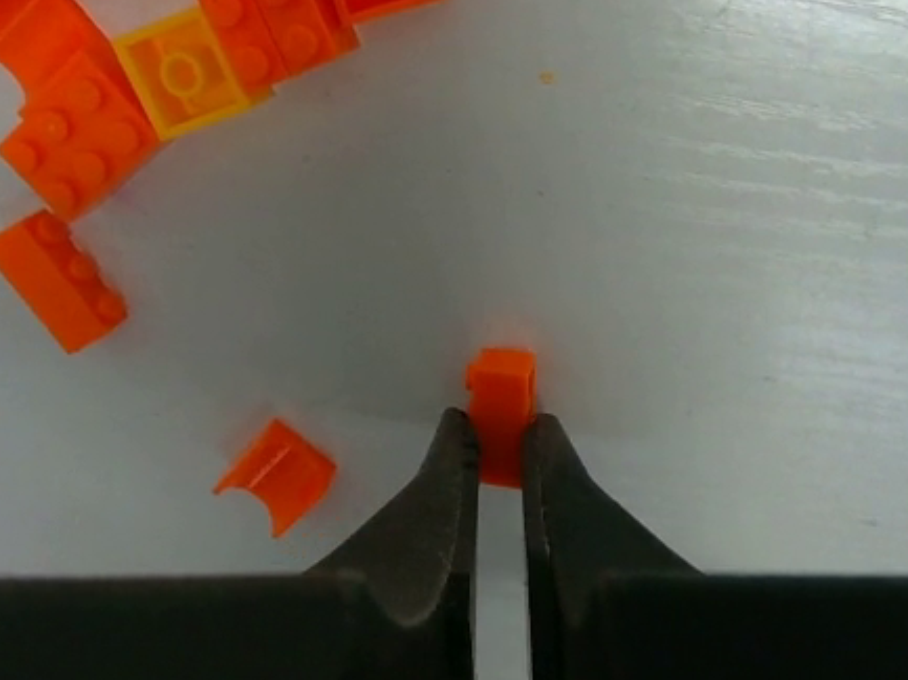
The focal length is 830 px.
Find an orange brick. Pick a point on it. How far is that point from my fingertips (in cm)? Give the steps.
Where the fingertips would meet: pixel (502, 433), depth: about 14.9 cm
Orange brick: pixel (34, 255), depth: about 14.1 cm
Ahead = object depth - fingertip depth = 14.1 - 14.9 = -0.8 cm
Right of the fingertips: about -8.0 cm
Down from the fingertips: about -3.2 cm
Straight-line distance = sqrt(ahead^2 + right^2 + down^2) = sqrt((-0.8)^2 + (-8.0)^2 + (-3.2)^2) = 8.7 cm
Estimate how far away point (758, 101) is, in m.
0.127
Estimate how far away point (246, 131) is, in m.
0.135
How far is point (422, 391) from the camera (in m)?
0.152
